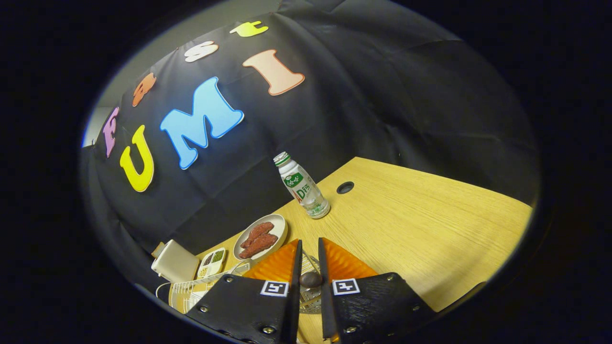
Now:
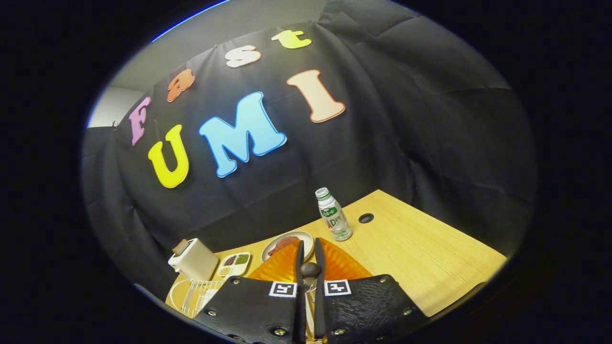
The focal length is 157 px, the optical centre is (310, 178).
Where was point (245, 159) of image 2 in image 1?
[205, 145]
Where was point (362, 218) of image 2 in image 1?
[341, 188]
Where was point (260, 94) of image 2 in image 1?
[215, 79]
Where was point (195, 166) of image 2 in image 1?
[160, 163]
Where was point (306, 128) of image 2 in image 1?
[265, 103]
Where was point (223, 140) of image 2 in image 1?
[182, 130]
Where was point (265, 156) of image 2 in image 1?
[224, 138]
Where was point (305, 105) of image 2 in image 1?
[262, 81]
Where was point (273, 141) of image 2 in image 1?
[230, 120]
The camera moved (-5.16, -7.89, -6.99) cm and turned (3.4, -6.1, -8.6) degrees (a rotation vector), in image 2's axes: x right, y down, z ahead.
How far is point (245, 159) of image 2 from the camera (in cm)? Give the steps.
In image 1: (205, 145)
Lens distortion: too large to triangulate
Depth by eye ≈ 60.1 cm
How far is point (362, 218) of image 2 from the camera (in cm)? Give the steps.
In image 1: (341, 188)
Lens distortion: too large to triangulate
Depth by eye ≈ 50.2 cm
